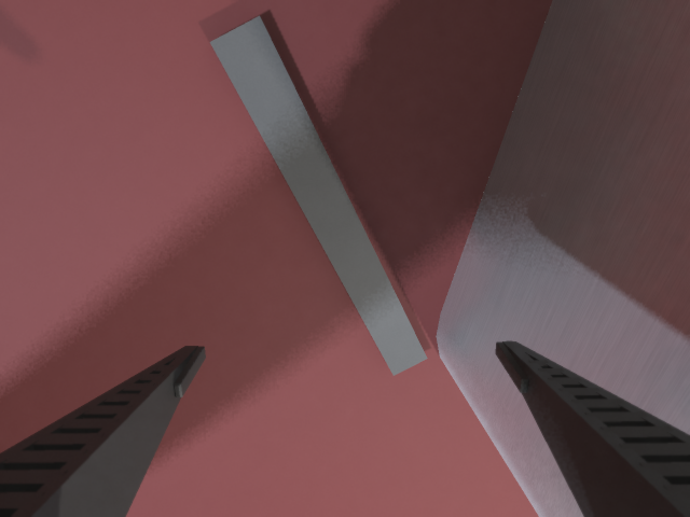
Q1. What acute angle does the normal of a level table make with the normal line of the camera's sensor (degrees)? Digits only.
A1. 26

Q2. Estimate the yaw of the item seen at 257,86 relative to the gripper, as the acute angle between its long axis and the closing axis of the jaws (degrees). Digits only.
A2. 66

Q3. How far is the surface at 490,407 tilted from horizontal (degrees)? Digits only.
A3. 90

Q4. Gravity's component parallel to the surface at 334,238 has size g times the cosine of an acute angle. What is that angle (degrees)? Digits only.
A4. 90

